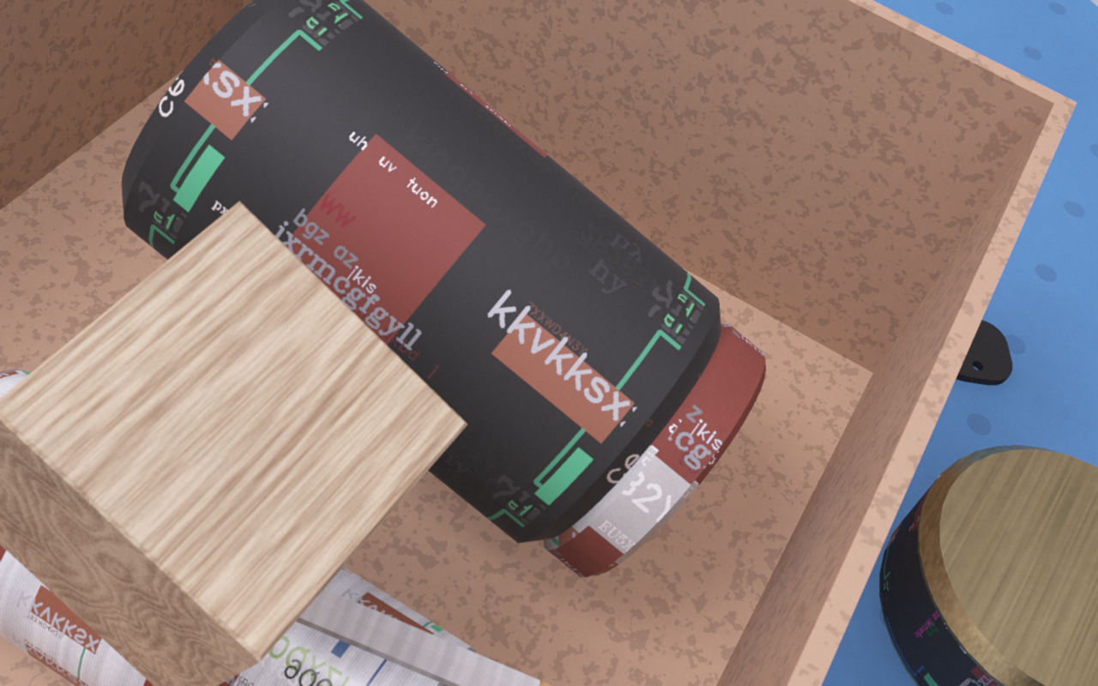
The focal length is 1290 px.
In this image, the depth of the spot at pixel (562, 416) is roughly 29 cm.
In this image, the depth of the spot at pixel (283, 322) is roughly 23 cm.
In this image, the depth of the jar @ (459, 269) is roughly 29 cm.
In this image, the depth of the spot at pixel (1097, 538) is roughly 36 cm.
In this image, the depth of the spot at pixel (937, 70) is roughly 34 cm.
In this image, the depth of the spot at pixel (817, 499) is roughly 36 cm.
Looking through the camera, the spot at pixel (177, 322) is about 22 cm away.
